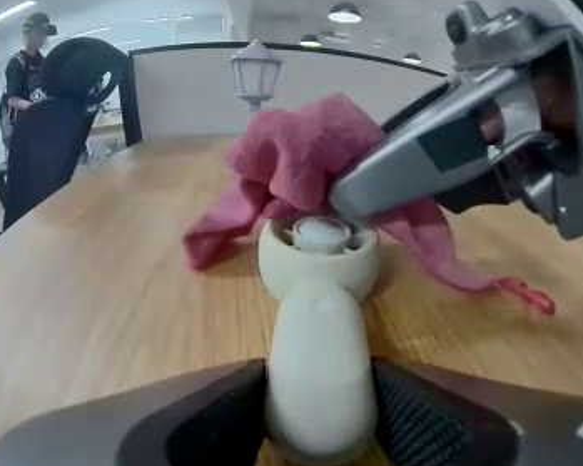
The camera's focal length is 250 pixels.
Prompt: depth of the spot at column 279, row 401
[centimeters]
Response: 8.1 cm

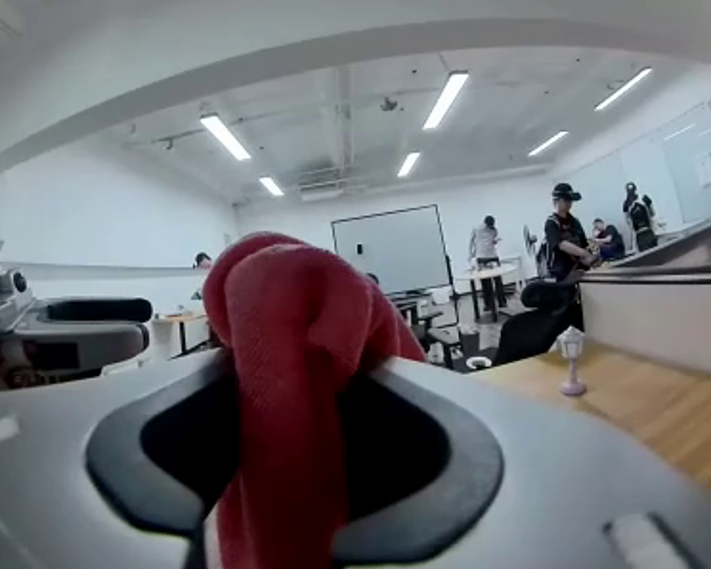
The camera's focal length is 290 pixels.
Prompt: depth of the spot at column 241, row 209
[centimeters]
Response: 607.5 cm

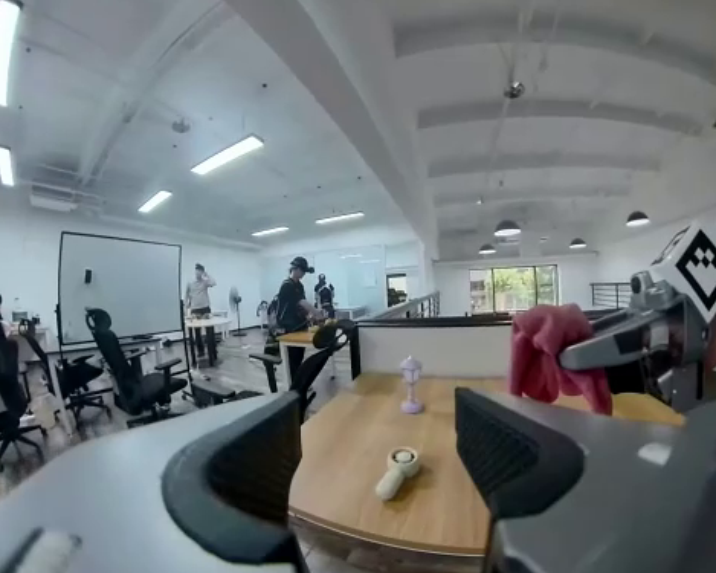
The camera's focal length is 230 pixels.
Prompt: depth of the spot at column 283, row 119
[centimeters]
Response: 291.7 cm

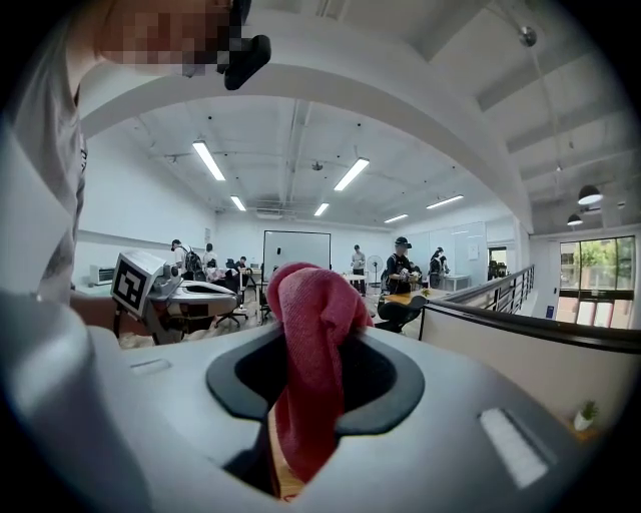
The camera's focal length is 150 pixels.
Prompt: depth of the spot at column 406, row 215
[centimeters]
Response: 566.4 cm

